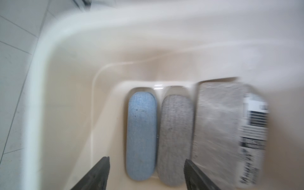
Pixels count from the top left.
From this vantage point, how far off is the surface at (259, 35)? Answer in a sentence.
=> Along the camera's viewing axis, the surface at (259, 35) is 6.7 centimetres out.
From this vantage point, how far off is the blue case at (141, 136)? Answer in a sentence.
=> Along the camera's viewing axis, the blue case at (141, 136) is 20.0 centimetres out.
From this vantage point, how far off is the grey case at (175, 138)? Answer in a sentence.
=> Along the camera's viewing axis, the grey case at (175, 138) is 19.4 centimetres out.
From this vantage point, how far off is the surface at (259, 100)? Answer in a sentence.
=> Along the camera's viewing axis, the surface at (259, 100) is 16.5 centimetres out.
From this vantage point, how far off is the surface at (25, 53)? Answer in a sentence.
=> Along the camera's viewing axis, the surface at (25, 53) is 21.7 centimetres out.
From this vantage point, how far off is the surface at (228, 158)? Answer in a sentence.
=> Along the camera's viewing axis, the surface at (228, 158) is 16.3 centimetres out.
